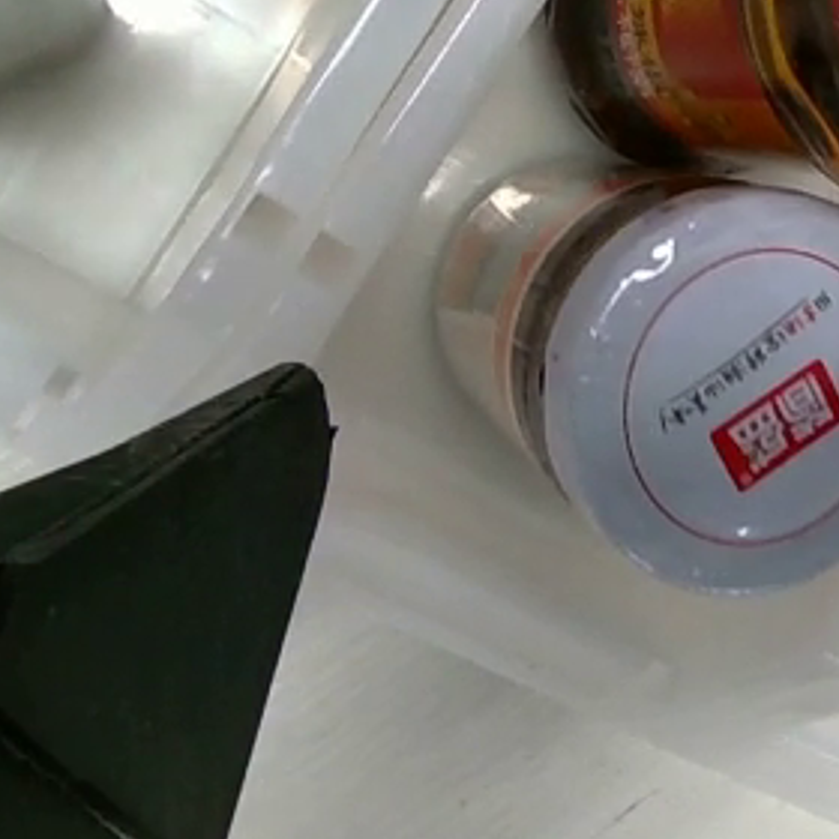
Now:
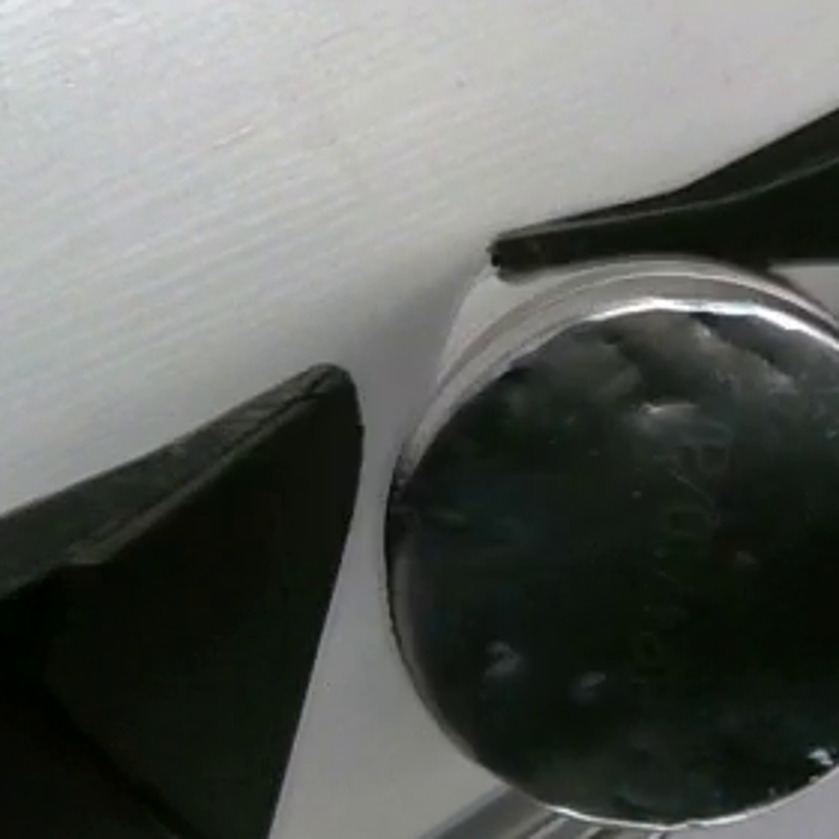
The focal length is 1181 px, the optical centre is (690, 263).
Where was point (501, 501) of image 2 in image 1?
moved
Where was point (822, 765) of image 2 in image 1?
moved
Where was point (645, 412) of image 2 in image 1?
moved
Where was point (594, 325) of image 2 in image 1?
moved
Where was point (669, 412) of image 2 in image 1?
moved
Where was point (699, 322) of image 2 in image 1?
moved
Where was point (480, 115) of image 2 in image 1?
out of view
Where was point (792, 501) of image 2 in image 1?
moved
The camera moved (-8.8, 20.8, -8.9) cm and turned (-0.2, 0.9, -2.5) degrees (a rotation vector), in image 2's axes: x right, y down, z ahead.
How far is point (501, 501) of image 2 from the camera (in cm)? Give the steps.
Same point in image 1: it moved, so can't triangulate
Depth ≈ 11.6 cm
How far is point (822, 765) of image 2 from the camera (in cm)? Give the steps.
Same point in image 1: it moved, so can't triangulate
Depth ≈ 12.6 cm
